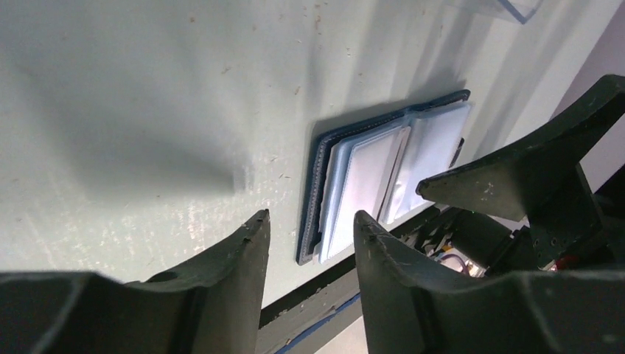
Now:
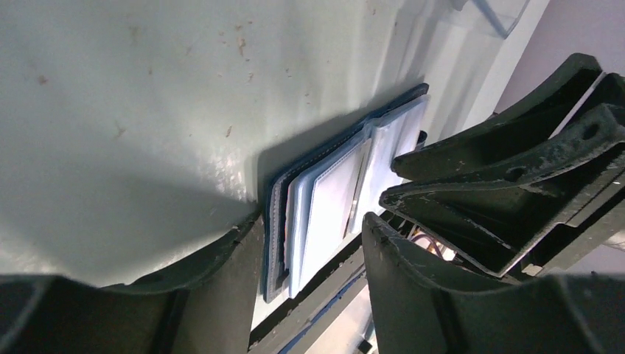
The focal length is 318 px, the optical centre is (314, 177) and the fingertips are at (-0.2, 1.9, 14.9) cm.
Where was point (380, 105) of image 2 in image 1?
[422, 101]
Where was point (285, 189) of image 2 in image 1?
[329, 149]
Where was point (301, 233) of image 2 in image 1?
[336, 196]
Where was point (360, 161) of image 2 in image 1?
[399, 146]
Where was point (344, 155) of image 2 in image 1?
[382, 133]
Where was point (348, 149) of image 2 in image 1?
[387, 129]
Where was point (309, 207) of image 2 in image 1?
[346, 172]
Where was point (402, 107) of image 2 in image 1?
[444, 107]
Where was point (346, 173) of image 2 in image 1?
[385, 154]
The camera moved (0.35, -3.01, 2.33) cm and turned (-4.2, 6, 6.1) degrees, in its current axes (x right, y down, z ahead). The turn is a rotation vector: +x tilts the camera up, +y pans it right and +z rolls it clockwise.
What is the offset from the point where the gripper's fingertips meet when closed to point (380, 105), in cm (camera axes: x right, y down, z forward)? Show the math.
Match in image 1: (422, 101)
Lens distortion: small
With the camera's turn undone = (422, 101) rotated by (4.2, -6, -6.1) degrees = (378, 69)
Parallax in y = 69 − 105 = -36 px
Pixels from centre = 69 − 177 = -108 px
Depth = (focal length × move down − pixels from centre × move ahead) ÷ parallax = (318 × (-3.01) − (-108) × 2.33) ÷ (-36) = (-957.18 − (-251.64)) ÷ (-36) = -705.54 ÷ (-36) = 19.6 cm
Right of the camera = (x − centre x) × depth ÷ focal length = (380 − 314) × 19.6 ÷ 318 = 4.1 cm
Down from the camera = (y − centre y) × depth ÷ focal length = (105 − 177) × 19.6 ÷ 318 = -4.4 cm
Offset = (right, down, depth) − fingertips = (4.1, -4.4, 19.6) − (-0.2, 1.9, 14.9) = (4.3, -6.3, 4.7) cm
Between the fingers? no
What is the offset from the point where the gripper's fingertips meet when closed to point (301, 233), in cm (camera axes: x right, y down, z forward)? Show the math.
Match in image 1: (336, 196)
Lens distortion: small
With the camera's turn undone = (336, 196) rotated by (4.2, -6, -6.1) degrees = (303, 172)
Parallax in y = 172 − 233 = -61 px
Pixels from centre = 172 − 177 = -5 px
Depth = (focal length × move down − pixels from centre × move ahead) ÷ parallax = (318 × (-3.01) − (-5) × 2.33) ÷ (-61) = (-957.18 − (-11.65)) ÷ (-61) = -945.53 ÷ (-61) = 15.5 cm
Right of the camera = (x − centre x) × depth ÷ focal length = (301 − 314) × 15.5 ÷ 318 = -0.6 cm
Down from the camera = (y − centre y) × depth ÷ focal length = (233 − 177) × 15.5 ÷ 318 = 2.7 cm
Offset = (right, down, depth) − fingertips = (-0.6, 2.7, 15.5) − (-0.2, 1.9, 14.9) = (-0.4, 0.8, 0.6) cm
Between the fingers? yes
